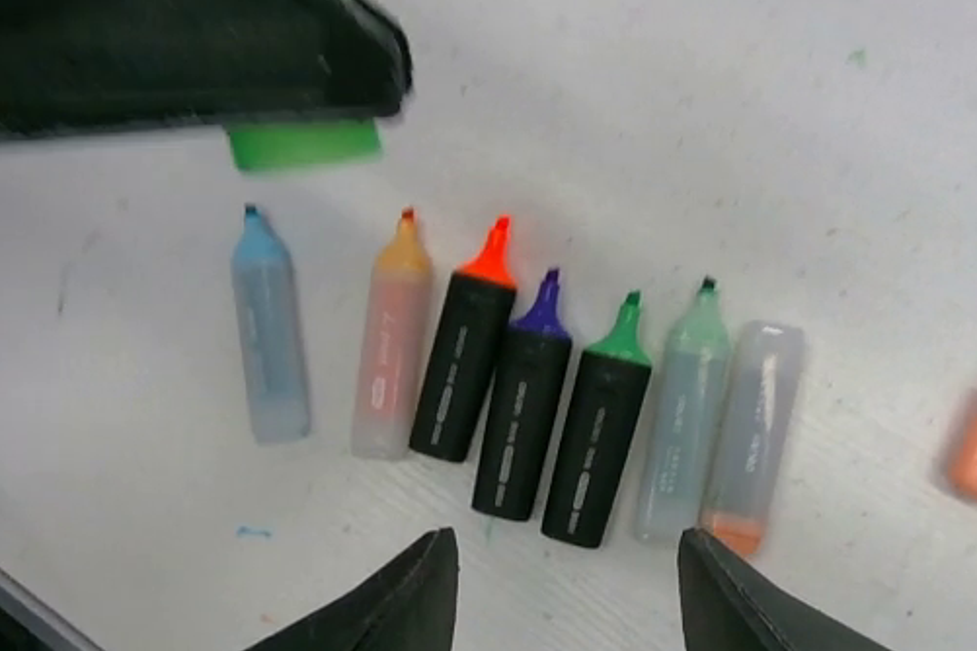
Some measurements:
<question>Quick check: fingertips to the blue cap at column 543, row 320, along the approach axis, how far, in mm? No need to be exact. Tell me briefly.</question>
<answer>Something like 138 mm.</answer>
<question>What's the fingertip-to-target distance if the target is the green cap at column 621, row 345, in mm? No need to be exact. Tell me briefly.</question>
<answer>About 149 mm.</answer>
<question>In which direction and by how much should the end effector translate sideways to align with the blue cap at column 543, row 320, in mm? No need to be exact. Tell me briefly.</question>
<answer>I'd say 10 mm left.</answer>
